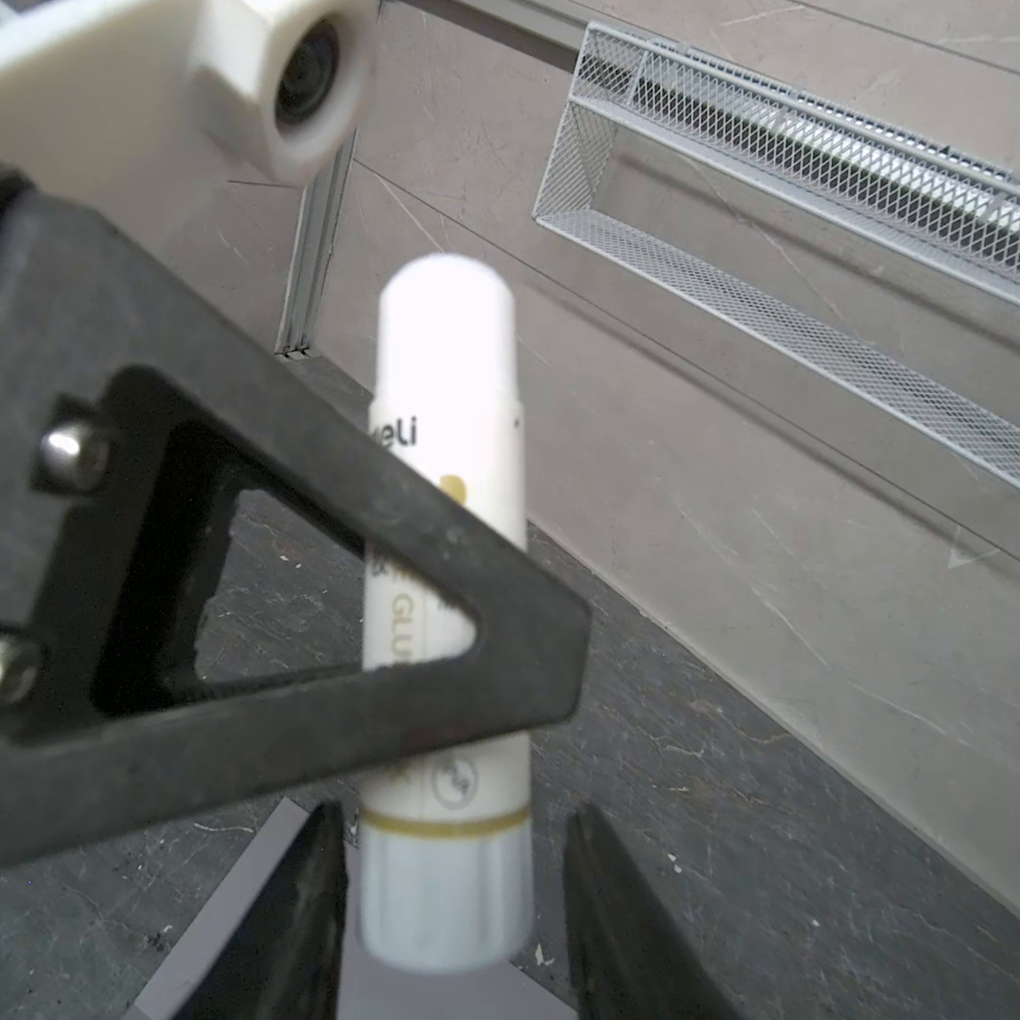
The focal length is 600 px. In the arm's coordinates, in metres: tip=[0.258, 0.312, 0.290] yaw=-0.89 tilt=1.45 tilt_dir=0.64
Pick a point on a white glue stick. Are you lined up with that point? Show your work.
White glue stick: pixel (445, 807)
Going straight down, the gripper lands at: (452, 828)
Error right in the image ≈ -0.008 m
Error up in the image ≈ -0.008 m, ignoring height (the point only appears above the landing spot because of the viewpoint)
Image right, in the arm's axes = (cos(yaw), sin(yaw)) = (cos(-0.89), sin(-0.89)) = (0.629, -0.777)
Image up, in the arm's axes = (-sin(yaw), cos(yaw)) = (0.777, 0.629)
Move = error right × image right + error up × image up = -0.008 × (0.629, -0.777) + (-0.008) × (0.777, 0.629) = (-0.011, 0.001) m
Goal = tip + move = (0.258, 0.312) + (-0.011, 0.001) = (0.247, 0.313) m
Length of the move = √((-0.011)² + 0.001²) = 0.011 m
Lined up (within 0.02 m)? 0.011 < 0.02, so yes
